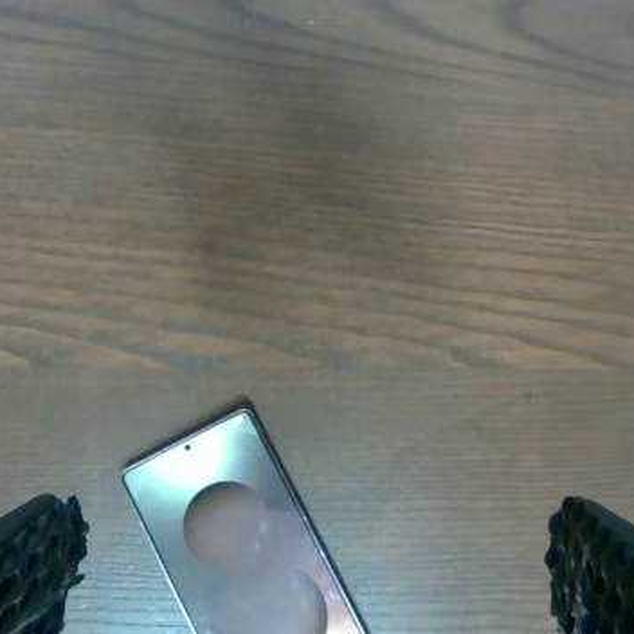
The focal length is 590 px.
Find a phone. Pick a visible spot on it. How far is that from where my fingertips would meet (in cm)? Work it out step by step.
Where the fingertips would meet: at (312, 531), depth ≈ 9.5 cm
Phone: at (238, 548), depth ≈ 31.5 cm
Ahead = object depth − fingertip depth = 31.5 − 9.5 = 22.0 cm
Right of the fingertips ≈ -4.2 cm
Down from the fingertips ≈ 8.7 cm
Total distance = √(ahead² + right² + down²) = √(22.0² + (-4.2)² + 8.7²) = 24.0 cm
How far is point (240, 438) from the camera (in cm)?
31.5
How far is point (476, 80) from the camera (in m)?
0.39
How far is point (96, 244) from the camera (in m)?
0.33
